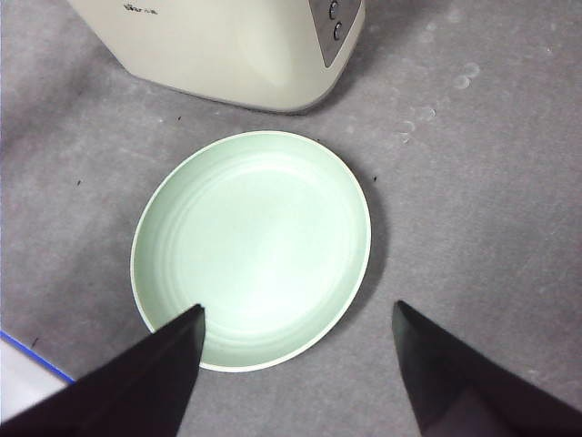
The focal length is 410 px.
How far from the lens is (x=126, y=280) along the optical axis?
364 mm

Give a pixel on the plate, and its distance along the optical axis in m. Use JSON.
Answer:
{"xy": [165, 274], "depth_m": 0.347}

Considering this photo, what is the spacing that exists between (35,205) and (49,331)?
13.9cm

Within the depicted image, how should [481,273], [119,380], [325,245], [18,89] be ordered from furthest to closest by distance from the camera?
[18,89]
[325,245]
[481,273]
[119,380]

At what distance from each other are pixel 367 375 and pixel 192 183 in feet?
0.710

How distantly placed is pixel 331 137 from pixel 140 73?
212 mm

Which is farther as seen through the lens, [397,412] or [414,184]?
[414,184]

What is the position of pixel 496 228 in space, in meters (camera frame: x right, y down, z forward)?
(0.148, 0.009, 0.306)

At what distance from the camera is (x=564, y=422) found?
0.065 meters

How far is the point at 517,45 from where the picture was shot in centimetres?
36.4

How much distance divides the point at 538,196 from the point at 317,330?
19.3 cm

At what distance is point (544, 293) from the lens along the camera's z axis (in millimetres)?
282

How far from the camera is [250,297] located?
1.073 ft

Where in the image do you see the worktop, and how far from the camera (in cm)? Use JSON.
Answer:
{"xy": [473, 182], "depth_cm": 32.4}

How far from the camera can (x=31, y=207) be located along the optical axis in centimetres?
42.5

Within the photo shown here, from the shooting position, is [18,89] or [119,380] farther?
[18,89]

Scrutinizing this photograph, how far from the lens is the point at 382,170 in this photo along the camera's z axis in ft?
1.141

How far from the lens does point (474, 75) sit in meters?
0.363

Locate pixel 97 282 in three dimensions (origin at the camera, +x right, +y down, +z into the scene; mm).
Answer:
(-180, 59, 370)
